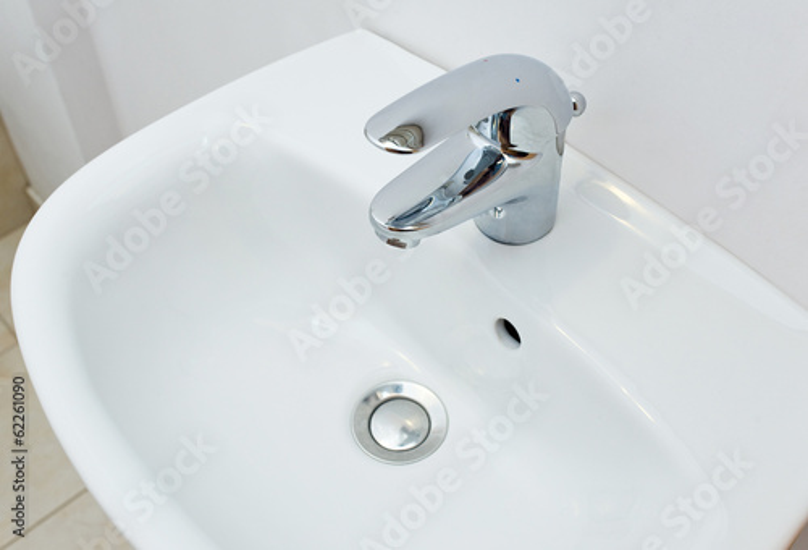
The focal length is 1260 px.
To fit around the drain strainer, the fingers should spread 6.5 centimeters.
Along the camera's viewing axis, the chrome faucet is 75.3 centimeters out.
